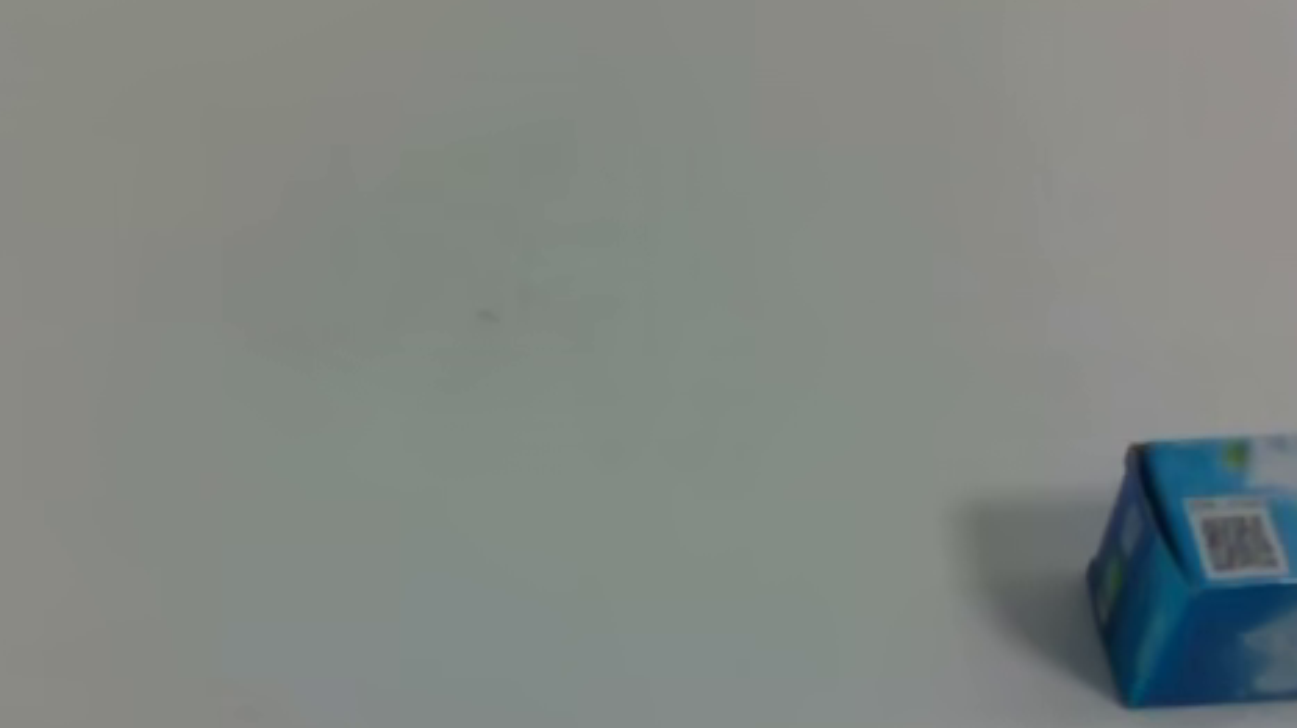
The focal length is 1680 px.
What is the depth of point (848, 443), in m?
0.47
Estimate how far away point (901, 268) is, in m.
0.51
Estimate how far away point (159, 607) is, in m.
0.43
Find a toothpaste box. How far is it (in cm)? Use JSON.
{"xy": [1265, 568], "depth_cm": 37.1}
